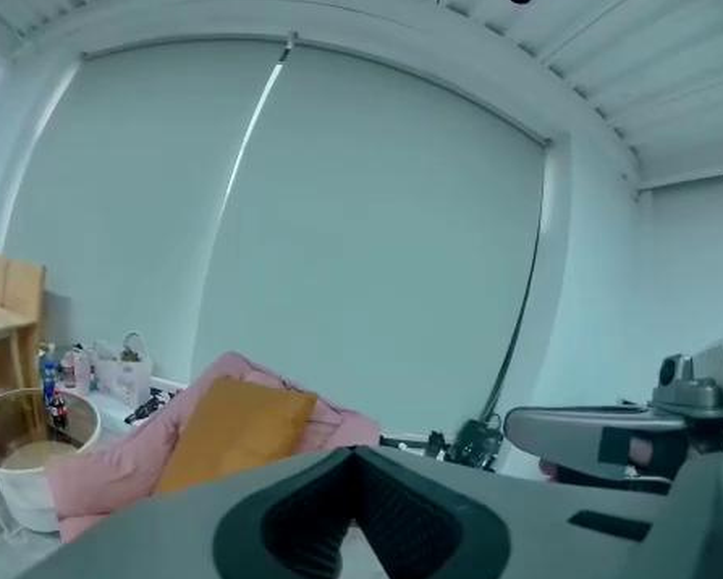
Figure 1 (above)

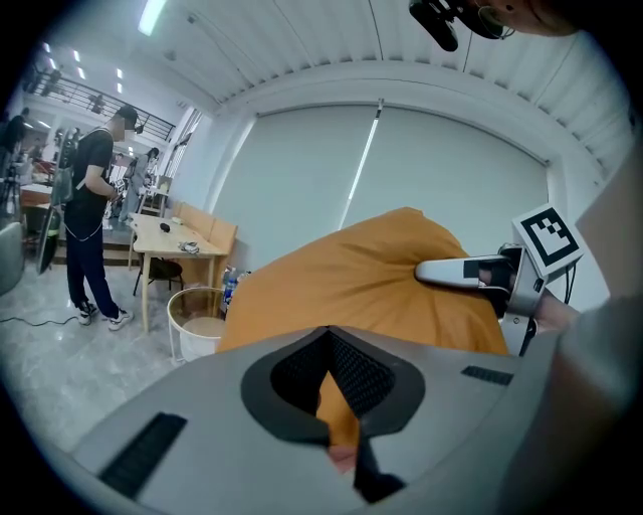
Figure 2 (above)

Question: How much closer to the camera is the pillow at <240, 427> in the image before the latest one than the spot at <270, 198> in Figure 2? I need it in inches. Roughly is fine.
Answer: 37 in.

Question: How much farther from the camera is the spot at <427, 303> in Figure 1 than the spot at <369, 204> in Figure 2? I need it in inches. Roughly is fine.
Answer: 7 in.

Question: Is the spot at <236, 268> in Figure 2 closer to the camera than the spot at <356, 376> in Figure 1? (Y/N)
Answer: N.

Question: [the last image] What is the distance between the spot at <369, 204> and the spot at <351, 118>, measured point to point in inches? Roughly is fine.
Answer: 38 in.

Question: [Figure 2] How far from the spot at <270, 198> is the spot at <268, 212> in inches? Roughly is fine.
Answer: 6 in.

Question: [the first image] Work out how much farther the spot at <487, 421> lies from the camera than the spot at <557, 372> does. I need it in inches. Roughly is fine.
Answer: 10 in.

